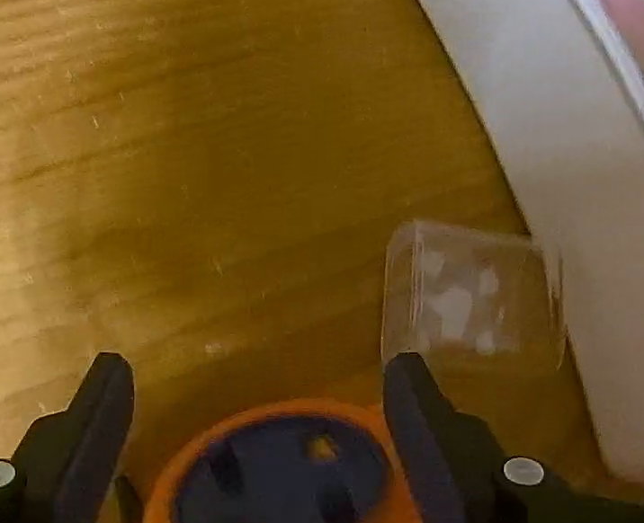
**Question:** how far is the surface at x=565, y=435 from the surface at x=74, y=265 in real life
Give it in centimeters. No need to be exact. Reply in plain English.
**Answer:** It comes to 20 cm.

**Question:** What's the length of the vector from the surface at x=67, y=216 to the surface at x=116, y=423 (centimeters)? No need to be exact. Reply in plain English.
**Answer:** roughly 10 cm

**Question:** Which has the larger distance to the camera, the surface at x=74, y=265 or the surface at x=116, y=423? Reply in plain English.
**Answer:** The surface at x=74, y=265, it's more distant.

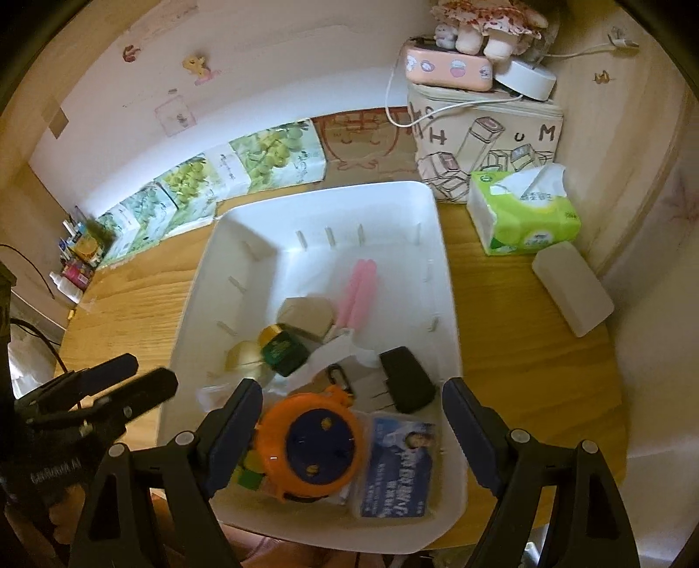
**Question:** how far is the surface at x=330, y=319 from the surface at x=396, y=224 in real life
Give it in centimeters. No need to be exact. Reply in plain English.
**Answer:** It comes to 14 cm.

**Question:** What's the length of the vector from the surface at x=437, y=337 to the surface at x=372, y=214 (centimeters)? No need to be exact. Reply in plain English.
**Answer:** roughly 15 cm

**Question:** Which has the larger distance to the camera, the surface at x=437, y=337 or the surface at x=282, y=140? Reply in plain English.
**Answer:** The surface at x=282, y=140, it's more distant.

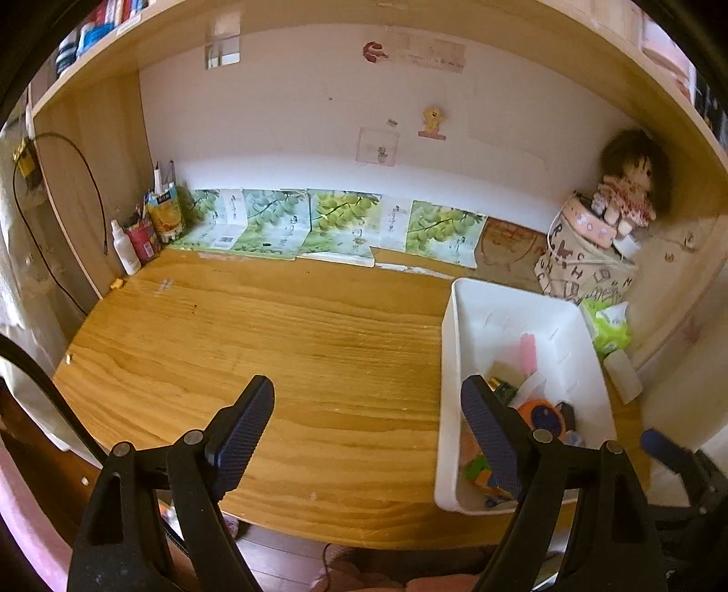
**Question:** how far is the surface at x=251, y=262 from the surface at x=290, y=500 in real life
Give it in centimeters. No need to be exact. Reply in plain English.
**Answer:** It comes to 43 cm.

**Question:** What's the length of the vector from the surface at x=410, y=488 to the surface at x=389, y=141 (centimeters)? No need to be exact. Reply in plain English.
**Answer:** roughly 54 cm

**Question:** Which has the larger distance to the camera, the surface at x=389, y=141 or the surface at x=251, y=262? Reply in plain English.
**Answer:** The surface at x=251, y=262, it's more distant.

